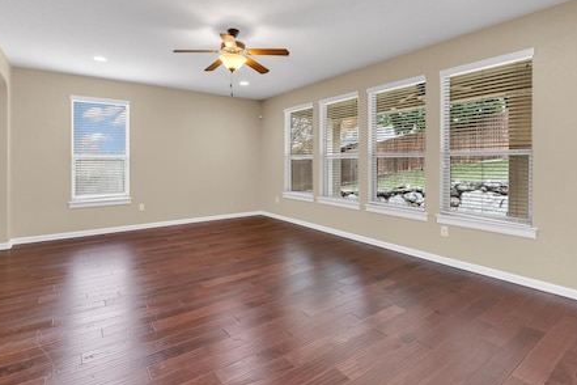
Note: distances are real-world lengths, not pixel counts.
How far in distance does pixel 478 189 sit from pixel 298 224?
311cm

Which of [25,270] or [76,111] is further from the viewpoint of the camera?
[76,111]

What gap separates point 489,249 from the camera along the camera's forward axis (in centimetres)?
337

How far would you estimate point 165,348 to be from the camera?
202 cm

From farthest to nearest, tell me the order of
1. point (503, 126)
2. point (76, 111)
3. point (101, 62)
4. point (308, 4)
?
1. point (76, 111)
2. point (101, 62)
3. point (503, 126)
4. point (308, 4)

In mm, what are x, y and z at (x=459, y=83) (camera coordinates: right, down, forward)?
(1995, -1307, 3478)

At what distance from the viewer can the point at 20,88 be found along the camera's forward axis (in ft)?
13.3

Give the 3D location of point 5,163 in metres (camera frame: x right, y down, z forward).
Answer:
(-3.89, -0.42, 3.81)

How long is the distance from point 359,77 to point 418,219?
226 centimetres

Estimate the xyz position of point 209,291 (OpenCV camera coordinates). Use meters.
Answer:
(-0.77, 0.93, 2.90)

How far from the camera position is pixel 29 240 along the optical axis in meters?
4.33

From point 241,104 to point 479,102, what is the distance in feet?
14.6

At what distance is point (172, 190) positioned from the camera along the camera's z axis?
5.59 meters

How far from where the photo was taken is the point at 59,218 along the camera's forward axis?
4542 millimetres

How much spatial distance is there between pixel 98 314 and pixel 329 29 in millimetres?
3457

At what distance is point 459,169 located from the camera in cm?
362

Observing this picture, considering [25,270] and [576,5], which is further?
[25,270]

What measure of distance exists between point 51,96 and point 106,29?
2260 millimetres

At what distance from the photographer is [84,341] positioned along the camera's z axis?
2072 mm

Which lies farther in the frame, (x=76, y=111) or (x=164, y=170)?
(x=164, y=170)

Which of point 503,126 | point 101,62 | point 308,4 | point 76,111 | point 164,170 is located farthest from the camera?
point 164,170

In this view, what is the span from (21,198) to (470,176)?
6.18 meters

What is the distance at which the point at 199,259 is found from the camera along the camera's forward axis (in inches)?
148
